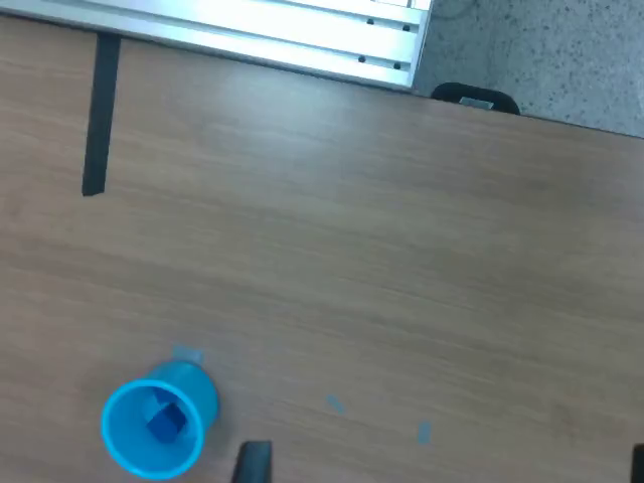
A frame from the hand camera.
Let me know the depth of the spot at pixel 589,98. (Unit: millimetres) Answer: 1309 mm
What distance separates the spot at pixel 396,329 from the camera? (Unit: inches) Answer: 23.8 in
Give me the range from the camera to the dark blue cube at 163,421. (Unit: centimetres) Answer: 61.9 cm
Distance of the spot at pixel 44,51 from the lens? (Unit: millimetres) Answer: 602 mm
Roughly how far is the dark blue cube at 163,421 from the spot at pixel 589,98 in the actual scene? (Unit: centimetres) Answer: 111.0 cm
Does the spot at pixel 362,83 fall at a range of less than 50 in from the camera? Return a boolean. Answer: true
